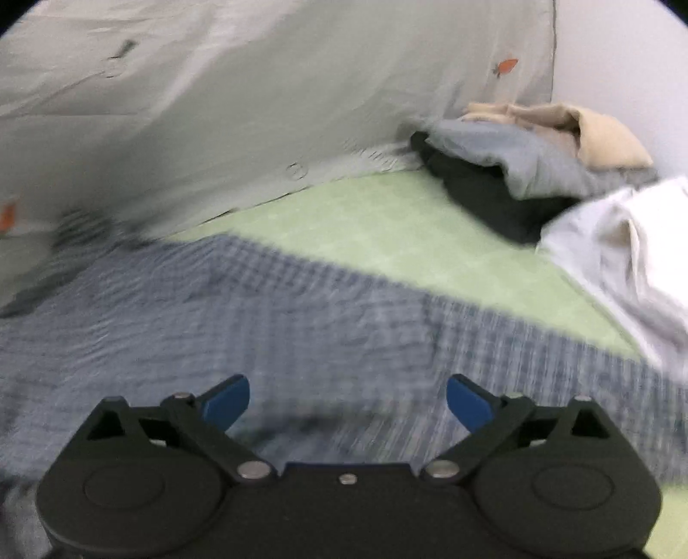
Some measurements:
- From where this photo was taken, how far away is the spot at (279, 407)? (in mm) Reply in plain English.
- The estimated depth of the spot at (279, 407) from the camera is 185 mm.
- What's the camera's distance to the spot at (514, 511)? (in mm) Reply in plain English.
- Judging by eye, the spot at (514, 511) is 40 mm from the camera.
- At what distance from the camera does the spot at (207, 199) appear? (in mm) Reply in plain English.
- The distance between the lens and the spot at (207, 199) is 382 mm.
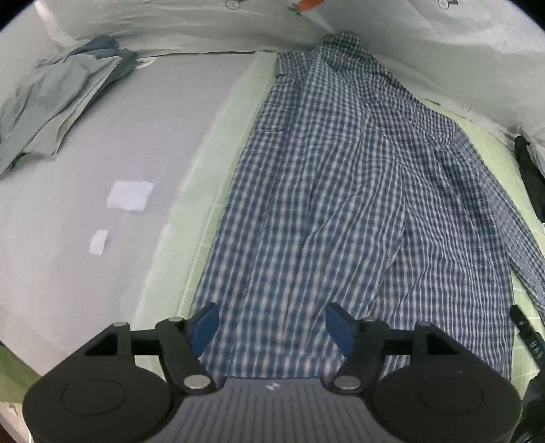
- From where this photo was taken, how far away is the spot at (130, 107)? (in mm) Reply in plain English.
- The estimated depth of the spot at (130, 107) from the camera is 349 mm.
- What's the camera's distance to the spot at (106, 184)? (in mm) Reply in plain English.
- Judging by eye, the spot at (106, 184) is 280 mm from the camera.
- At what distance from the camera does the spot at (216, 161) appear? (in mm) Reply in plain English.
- The distance between the lens and the spot at (216, 161) is 300 mm.
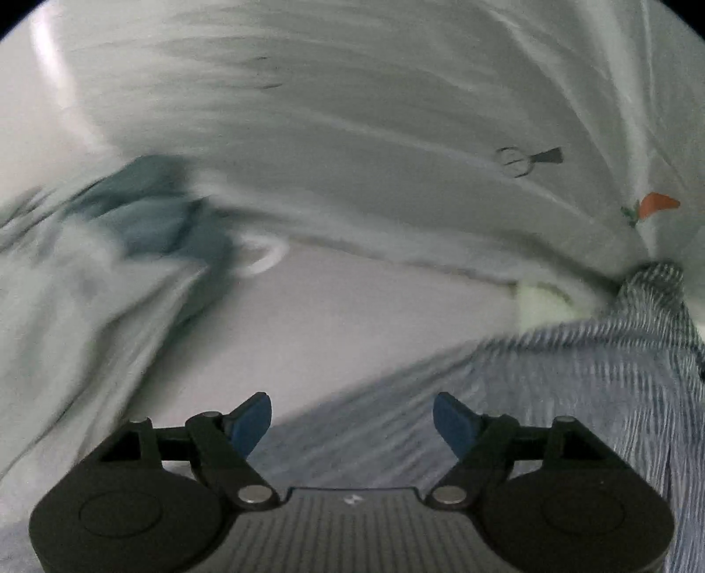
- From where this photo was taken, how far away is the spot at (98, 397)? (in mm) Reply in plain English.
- The estimated depth of the spot at (98, 397) from the camera is 163 mm.
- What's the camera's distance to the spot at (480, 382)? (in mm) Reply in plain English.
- Judging by eye, the spot at (480, 382) is 214 mm from the camera.
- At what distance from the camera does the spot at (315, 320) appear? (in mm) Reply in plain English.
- The distance between the lens and the spot at (315, 320) is 258 mm.
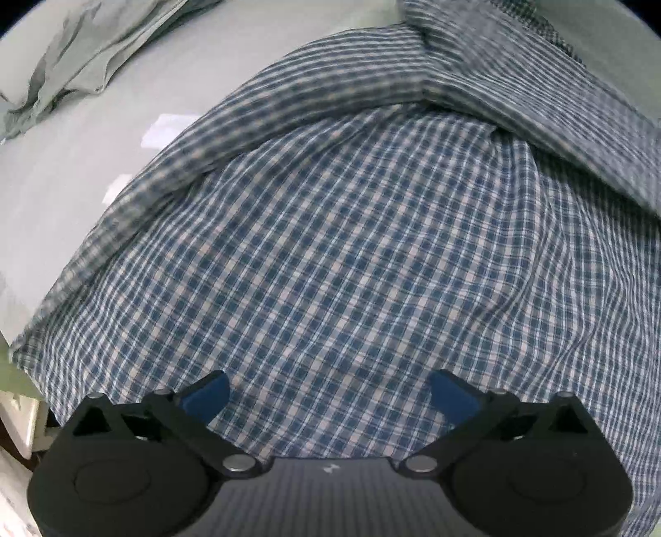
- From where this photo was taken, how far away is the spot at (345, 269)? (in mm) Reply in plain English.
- The estimated depth of the spot at (345, 269) from the camera is 173 mm.
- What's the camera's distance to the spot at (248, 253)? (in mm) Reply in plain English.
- Judging by eye, the spot at (248, 253) is 175 mm from the camera.
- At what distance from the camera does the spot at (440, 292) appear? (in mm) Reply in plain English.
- The distance between the lens and the spot at (440, 292) is 166 mm.
